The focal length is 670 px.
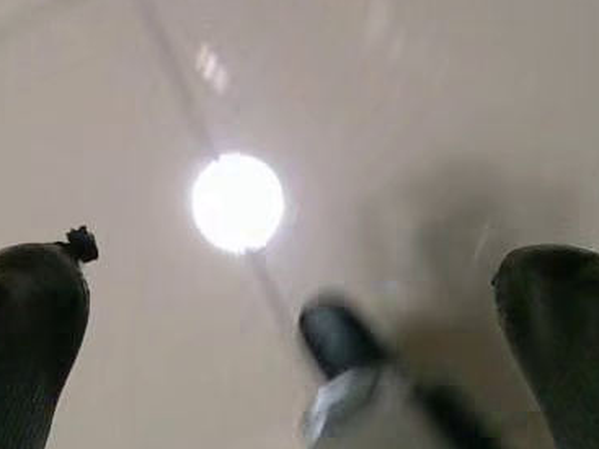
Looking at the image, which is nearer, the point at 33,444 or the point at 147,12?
the point at 33,444

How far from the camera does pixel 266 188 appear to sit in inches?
27.38

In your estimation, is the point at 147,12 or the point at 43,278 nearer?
the point at 43,278

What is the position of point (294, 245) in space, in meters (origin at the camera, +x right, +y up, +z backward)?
(-0.006, -0.022, -0.700)

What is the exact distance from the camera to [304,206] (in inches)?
27.29

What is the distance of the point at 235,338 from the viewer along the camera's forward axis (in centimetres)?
71.2

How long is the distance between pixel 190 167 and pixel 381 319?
25.5cm

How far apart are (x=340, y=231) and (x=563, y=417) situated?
0.607 m

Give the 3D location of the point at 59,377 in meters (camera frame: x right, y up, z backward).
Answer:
(-0.034, -0.021, -0.091)

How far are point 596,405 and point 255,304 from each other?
633 millimetres

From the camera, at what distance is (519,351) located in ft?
0.325

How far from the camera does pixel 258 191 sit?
0.696m

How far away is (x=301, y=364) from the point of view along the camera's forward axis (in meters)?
0.702

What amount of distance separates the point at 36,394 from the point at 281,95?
627mm

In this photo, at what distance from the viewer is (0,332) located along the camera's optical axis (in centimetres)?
7.0

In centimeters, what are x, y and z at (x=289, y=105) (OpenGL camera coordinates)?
(-1.1, 12.4, -68.8)

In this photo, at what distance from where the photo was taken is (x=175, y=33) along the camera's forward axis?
687 mm

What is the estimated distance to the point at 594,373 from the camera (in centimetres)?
8.1

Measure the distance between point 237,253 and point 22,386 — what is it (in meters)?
0.632
